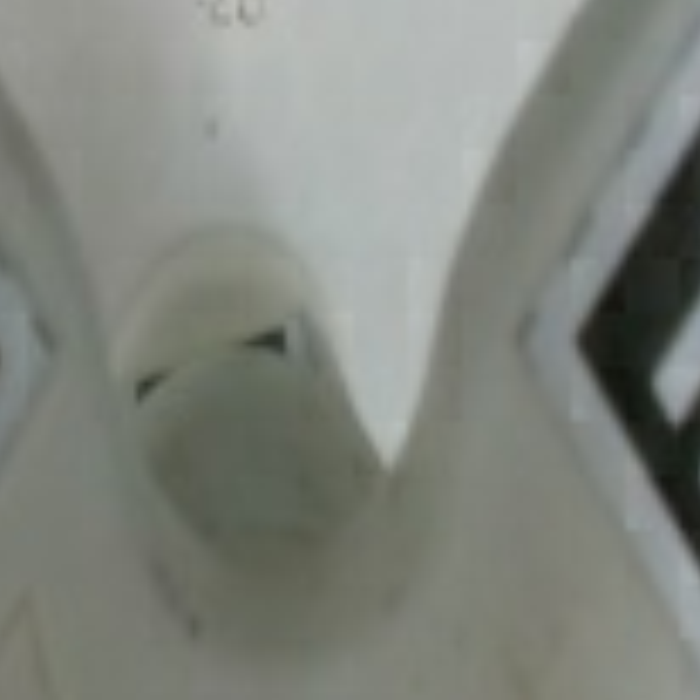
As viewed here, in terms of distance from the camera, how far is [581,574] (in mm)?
68

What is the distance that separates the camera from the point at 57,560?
6.5cm

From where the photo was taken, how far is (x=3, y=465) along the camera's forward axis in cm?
6.3

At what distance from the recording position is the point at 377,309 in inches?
7.15

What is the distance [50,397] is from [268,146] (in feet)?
0.383

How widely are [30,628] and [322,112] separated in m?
0.118

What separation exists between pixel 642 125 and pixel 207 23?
0.119m

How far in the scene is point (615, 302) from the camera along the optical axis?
65 millimetres

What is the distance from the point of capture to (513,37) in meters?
0.180

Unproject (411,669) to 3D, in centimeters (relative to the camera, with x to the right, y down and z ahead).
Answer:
(0.4, 1.1, 6.8)

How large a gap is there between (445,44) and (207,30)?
39 millimetres

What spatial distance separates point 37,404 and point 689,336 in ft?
0.126

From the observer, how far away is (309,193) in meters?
0.179

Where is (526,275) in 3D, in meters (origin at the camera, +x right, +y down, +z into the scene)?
(0.010, -0.002, 0.065)

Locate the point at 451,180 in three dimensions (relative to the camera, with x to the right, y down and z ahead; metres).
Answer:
(0.016, -0.016, 0.181)

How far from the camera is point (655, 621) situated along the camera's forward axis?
6.9cm

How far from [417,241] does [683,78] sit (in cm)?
11.8

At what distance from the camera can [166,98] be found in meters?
0.175
